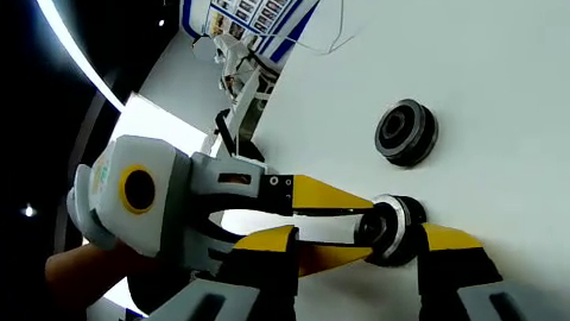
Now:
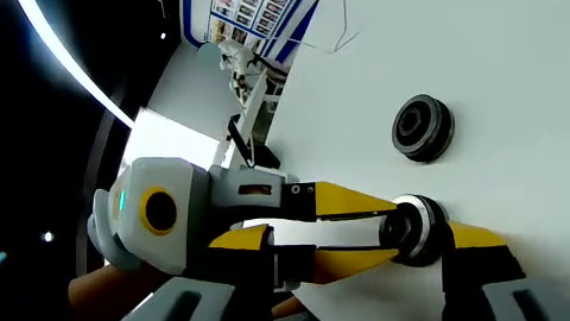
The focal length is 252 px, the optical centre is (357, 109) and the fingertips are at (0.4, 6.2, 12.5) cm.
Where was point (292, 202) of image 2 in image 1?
[269, 193]
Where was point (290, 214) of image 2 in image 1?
[267, 206]
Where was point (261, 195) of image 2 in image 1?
[240, 184]
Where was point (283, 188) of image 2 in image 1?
[261, 179]
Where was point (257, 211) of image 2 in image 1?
[234, 200]
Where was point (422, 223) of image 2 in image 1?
[397, 223]
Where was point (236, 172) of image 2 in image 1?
[218, 161]
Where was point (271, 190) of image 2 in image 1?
[250, 180]
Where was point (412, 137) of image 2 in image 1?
[395, 140]
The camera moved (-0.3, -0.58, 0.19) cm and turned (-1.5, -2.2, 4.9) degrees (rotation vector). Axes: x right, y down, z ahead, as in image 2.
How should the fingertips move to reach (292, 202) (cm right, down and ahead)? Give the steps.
Match in image 1: (269, 193)
Lens distortion: small
With the camera's turn undone = (269, 193) rotated by (1.5, 2.2, -4.9) degrees = (287, 191)
Shift in y = 191 - 202 = -11 px
Pixels from centre = 191 - 109 = 82 px
Depth = (focal length * move down - pixels from centre * move ahead) / shift = (252 * (-0.58) - 82 * 0.19) / (-11) = (-146.16 - 15.58) / (-11) = -161.74 / (-11) = 14.7 cm
Right of the camera: about -4.1 cm
Down from the camera: about 5.9 cm
Offset = (right, down, depth) - fingertips = (-4.1, 5.9, 14.7) - (0.4, 6.2, 12.5) = (-4.5, -0.3, 2.2) cm
Between the fingers? no
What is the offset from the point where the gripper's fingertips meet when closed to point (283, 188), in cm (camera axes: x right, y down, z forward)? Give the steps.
Match in image 1: (261, 179)
Lens distortion: too large to triangulate
Depth by eye: about 14.4 cm
Right of the camera: about -4.6 cm
Down from the camera: about 4.8 cm
Offset = (right, down, depth) - fingertips = (-4.6, 4.8, 14.4) - (0.4, 6.2, 12.5) = (-5.0, -1.4, 1.9) cm
Between the fingers? no
